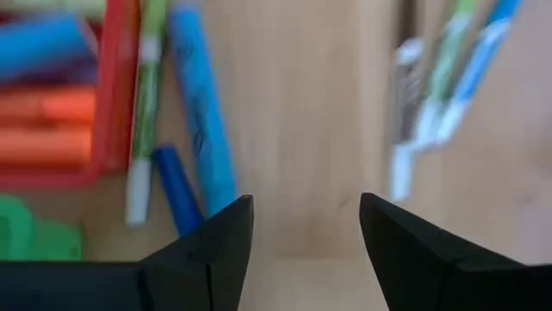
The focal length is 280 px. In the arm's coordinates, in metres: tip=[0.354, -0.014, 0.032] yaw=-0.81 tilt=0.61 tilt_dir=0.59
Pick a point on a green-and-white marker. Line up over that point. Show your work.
Green-and-white marker: pixel (145, 104)
Spot straight below the gripper: (291, 209)
Gap right in the picture ~ -0.072 m
Gap up in the picture ~ 0.048 m
Picture right, in the arm's axes = (cos(yaw), sin(yaw)) = (cos(-0.81), sin(-0.81)) = (0.689, -0.724)
Picture up, in the arm's axes = (-sin(yaw), cos(yaw)) = (0.724, 0.689)
Move = gap right * picture right + gap up * picture up = -0.072 * (0.689, -0.724) + 0.048 * (0.724, 0.689) = (-0.015, 0.085) m
Goal = tip + move = (0.354, -0.014) + (-0.015, 0.085) = (0.339, 0.071) m
Distance to move = sqrt((-0.015)**2 + 0.085**2) = 0.086 m
Lined up before the move (within 0.02 m)? 0.086 >= 0.02, so no
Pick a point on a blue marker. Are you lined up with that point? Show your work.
Blue marker: pixel (200, 130)
Spot straight below the gripper: (291, 209)
Gap right in the picture ~ -0.045 m
Gap up in the picture ~ 0.035 m
Picture right, in the arm's axes = (cos(yaw), sin(yaw)) = (cos(-0.81), sin(-0.81)) = (0.689, -0.724)
Picture up, in the arm's axes = (-sin(yaw), cos(yaw)) = (0.724, 0.689)
Move = gap right * picture right + gap up * picture up = -0.045 * (0.689, -0.724) + 0.035 * (0.724, 0.689) = (-0.006, 0.057) m
Goal = tip + move = (0.354, -0.014) + (-0.006, 0.057) = (0.348, 0.043) m
Distance to move = sqrt((-0.006)**2 + 0.057**2) = 0.057 m
Lined up (within 0.02 m)? 0.057 >= 0.02, so no
